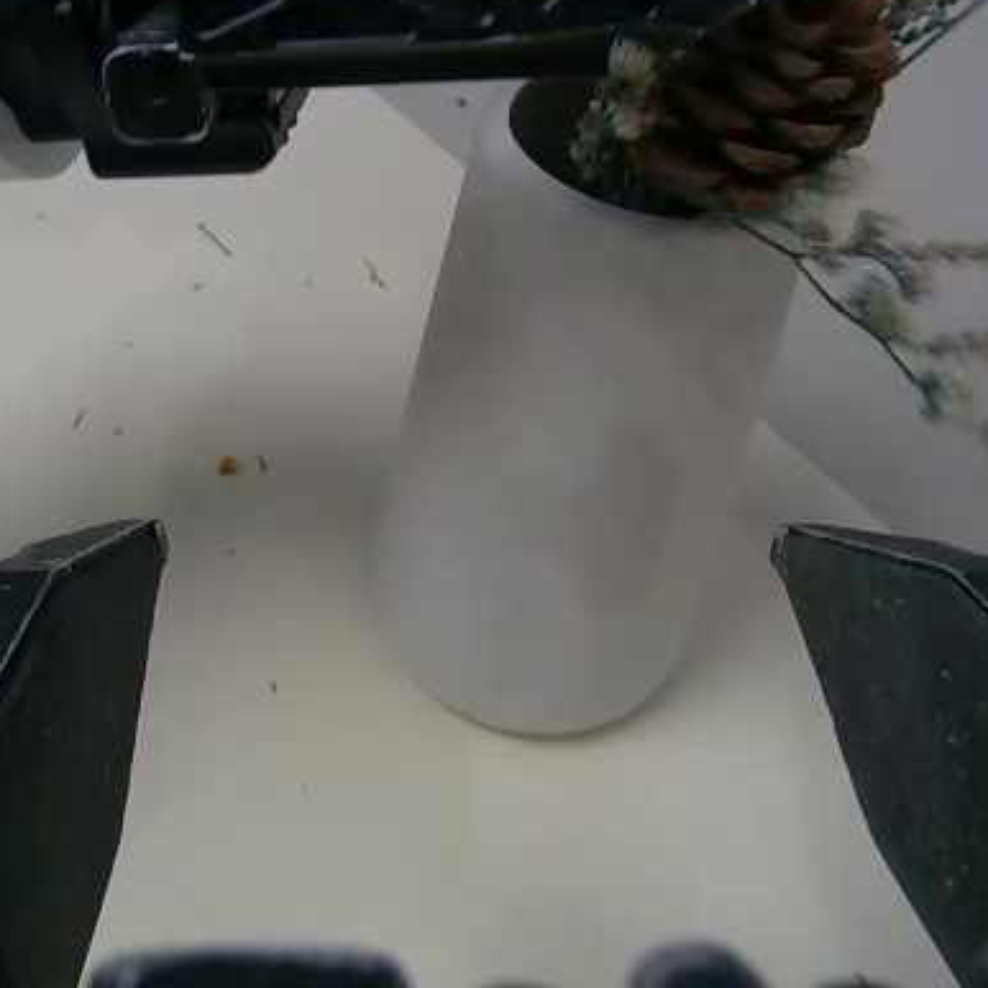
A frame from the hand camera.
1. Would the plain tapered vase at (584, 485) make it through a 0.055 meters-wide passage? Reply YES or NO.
NO.
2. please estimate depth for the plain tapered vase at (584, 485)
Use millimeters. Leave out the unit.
199
